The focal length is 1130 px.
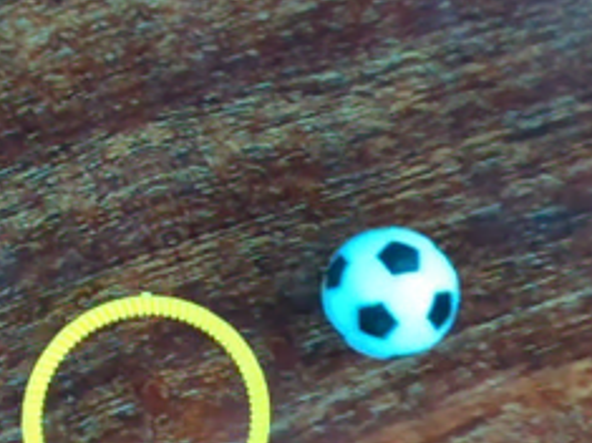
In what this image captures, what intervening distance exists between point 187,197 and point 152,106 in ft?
0.09

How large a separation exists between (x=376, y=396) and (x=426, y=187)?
6.2cm

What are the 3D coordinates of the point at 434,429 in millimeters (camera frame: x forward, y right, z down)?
(335, 40, 60)

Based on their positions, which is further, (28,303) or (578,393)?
(578,393)

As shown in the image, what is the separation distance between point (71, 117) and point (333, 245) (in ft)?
0.27

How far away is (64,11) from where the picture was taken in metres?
0.31

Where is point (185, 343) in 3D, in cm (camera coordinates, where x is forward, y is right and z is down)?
(32.0, -3.1, 3.5)

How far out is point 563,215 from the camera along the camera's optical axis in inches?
13.51

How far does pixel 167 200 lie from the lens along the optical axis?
32.0 cm

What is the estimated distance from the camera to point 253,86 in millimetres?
325

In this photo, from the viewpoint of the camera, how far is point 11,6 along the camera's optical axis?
1.020 feet

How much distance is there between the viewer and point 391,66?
0.33 metres

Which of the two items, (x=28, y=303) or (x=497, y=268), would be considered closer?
(x=28, y=303)

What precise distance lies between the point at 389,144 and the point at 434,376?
6.8 centimetres

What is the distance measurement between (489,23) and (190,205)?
101 mm

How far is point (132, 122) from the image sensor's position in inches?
12.51

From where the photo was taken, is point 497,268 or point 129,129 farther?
point 497,268

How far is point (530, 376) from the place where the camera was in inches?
13.43

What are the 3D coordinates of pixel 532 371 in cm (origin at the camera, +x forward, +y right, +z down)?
(34.1, 6.8, 4.4)

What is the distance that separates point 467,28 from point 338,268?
0.08 meters

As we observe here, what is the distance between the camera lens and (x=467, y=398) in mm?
337
